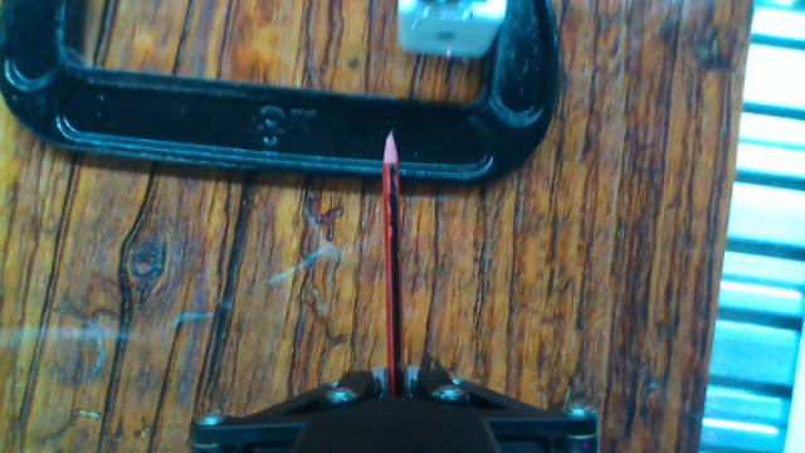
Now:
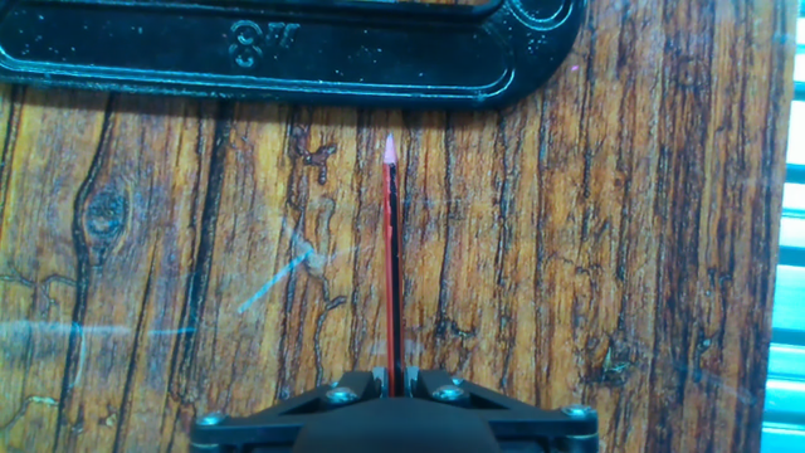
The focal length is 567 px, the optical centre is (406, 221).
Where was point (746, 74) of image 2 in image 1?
[695, 161]
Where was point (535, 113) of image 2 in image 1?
[512, 188]
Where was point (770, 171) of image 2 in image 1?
[713, 243]
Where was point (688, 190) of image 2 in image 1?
[641, 257]
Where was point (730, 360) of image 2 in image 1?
[672, 401]
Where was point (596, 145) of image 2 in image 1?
[563, 216]
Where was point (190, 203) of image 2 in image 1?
[218, 253]
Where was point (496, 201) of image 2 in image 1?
[476, 260]
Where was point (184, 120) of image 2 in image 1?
[216, 184]
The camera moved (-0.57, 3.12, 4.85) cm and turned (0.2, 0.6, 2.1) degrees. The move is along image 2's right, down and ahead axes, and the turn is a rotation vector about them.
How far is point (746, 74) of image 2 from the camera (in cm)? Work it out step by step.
Match in image 1: (695, 161)
Lens distortion: small
Without the rotation = (695, 161) rotated by (-0.2, -0.6, -2.1) degrees = (685, 153)
Parallax in y = 153 - 74 = 79 px
Pixels from centre = 153 - 221 = -68 px
Depth = (focal length * move down - pixels from centre * move ahead) / parallax = (567 * 3.12 - (-68) * 4.85) / 79 = (1769.04 - (-329.8)) / 79 = 2098.84 / 79 = 26.6 cm
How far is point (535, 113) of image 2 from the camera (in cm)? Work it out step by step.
Match in image 1: (512, 188)
Lens distortion: small
Without the rotation = (512, 188) rotated by (-0.2, -0.6, -2.1) degrees = (505, 186)
Parallax in y = 186 - 113 = 73 px
Pixels from centre = 186 - 221 = -35 px
Depth = (focal length * move down - pixels from centre * move ahead) / parallax = (567 * 3.12 - (-35) * 4.85) / 73 = (1769.04 - (-169.75)) / 73 = 1938.79 / 73 = 26.6 cm
